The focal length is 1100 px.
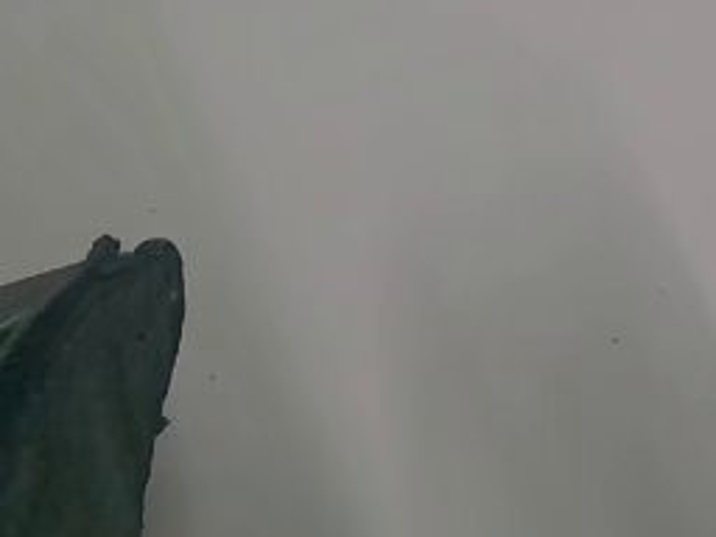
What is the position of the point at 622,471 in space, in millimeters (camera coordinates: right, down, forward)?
(32, 24, 133)

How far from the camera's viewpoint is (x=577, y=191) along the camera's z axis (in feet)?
0.485

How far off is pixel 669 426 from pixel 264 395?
5.0cm

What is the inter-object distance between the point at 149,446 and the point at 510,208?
6.7cm

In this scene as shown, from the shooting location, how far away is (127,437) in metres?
0.090

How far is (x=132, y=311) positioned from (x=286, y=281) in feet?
0.173

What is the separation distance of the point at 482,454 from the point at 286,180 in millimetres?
45

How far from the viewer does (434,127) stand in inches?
5.99

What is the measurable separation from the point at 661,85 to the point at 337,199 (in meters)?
0.050

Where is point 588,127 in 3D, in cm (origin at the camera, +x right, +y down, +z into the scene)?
(3.2, -2.0, 15.2)

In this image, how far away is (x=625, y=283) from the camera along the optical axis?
14.2cm

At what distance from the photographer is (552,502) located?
132 mm

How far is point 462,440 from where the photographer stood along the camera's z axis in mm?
136

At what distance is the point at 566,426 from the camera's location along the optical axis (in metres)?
0.136

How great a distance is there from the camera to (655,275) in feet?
0.468

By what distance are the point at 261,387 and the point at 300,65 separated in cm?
4.7

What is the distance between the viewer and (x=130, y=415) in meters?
0.091

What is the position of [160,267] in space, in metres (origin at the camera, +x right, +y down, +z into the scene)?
(-0.017, 0.000, 0.099)
